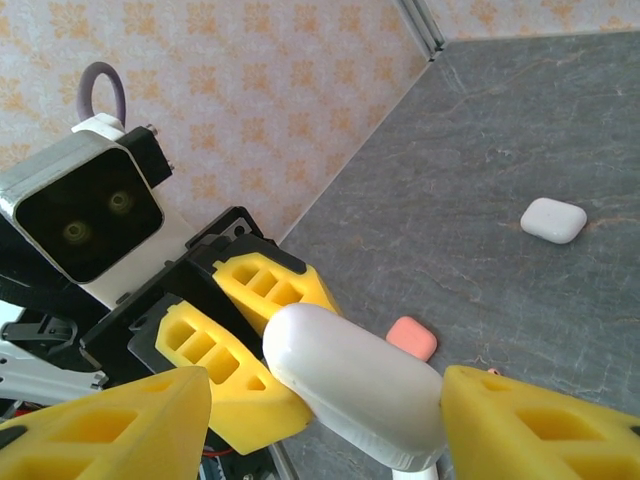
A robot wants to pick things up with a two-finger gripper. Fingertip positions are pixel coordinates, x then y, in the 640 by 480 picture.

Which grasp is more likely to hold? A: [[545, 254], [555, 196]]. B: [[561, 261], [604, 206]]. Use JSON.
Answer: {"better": "A", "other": "slips"}

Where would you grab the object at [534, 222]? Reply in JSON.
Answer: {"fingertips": [[537, 247], [570, 202]]}

